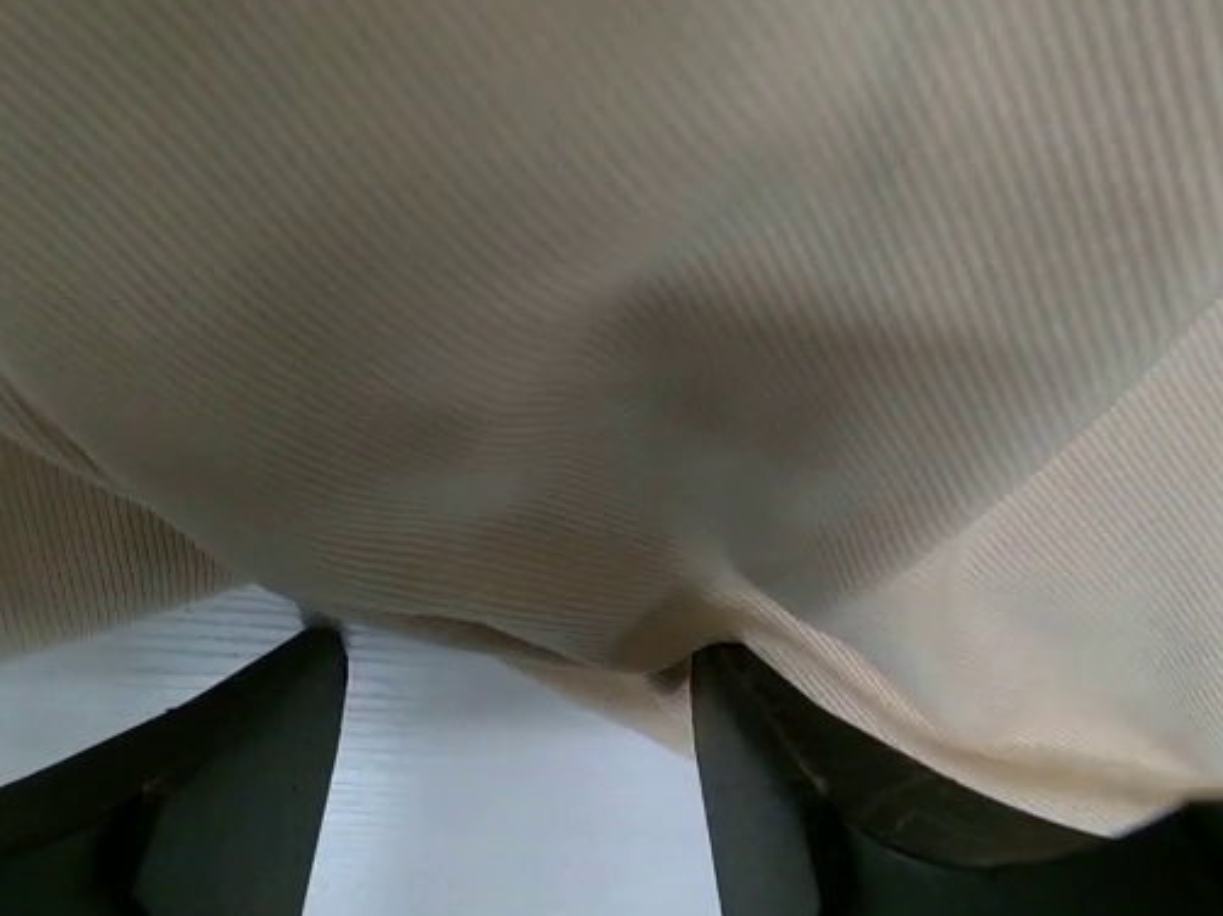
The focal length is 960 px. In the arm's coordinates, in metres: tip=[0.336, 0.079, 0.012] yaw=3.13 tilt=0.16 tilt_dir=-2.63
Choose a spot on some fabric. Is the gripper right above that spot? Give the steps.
Fabric: at (853, 313)
Going straight down, the gripper lands at: (512, 650)
Offset right in the picture ≈ 0.032 m
Offset up in the picture ≈ 0.069 m
Picture right, in the arm's axes = (cos(yaw), sin(yaw)) = (cos(3.13), sin(3.13)) = (-1.000, 0.012)
Picture up, in the arm's axes = (-sin(yaw), cos(yaw)) = (-0.012, -1.000)
Move = offset right * picture right + offset up * picture up = 0.032 * (-1.000, 0.012) + 0.069 * (-0.012, -1.000) = (-0.033, -0.069) m
Goal = tip + move = (0.336, 0.079) + (-0.033, -0.069) = (0.303, 0.010) m
Distance to move = sqrt((-0.033)^2 + (-0.069)^2) = 0.076 m
Lined up (within 0.02 m)? 0.076 >= 0.02, so no
